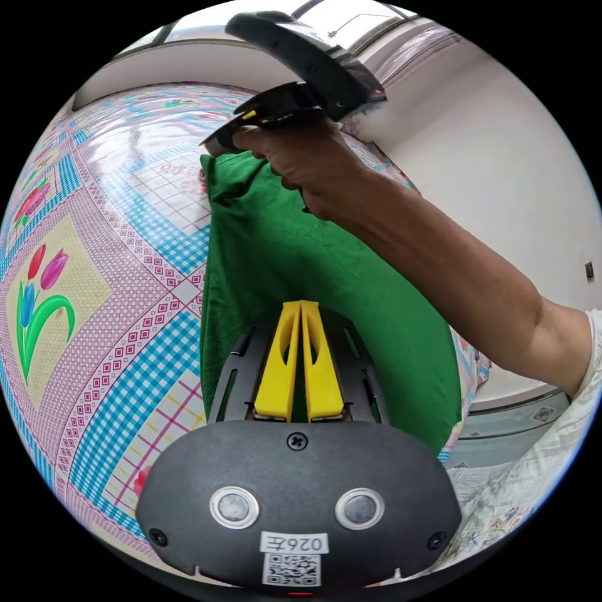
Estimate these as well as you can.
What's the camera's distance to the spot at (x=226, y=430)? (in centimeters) The depth is 4.7 cm.
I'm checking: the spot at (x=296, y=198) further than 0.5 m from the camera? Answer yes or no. no
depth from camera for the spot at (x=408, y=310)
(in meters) Close to 0.360 m.
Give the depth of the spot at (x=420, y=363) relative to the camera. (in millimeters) It's 320 mm away.
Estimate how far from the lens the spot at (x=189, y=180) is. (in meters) About 0.208 m from the camera.
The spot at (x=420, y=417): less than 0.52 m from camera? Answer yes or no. yes
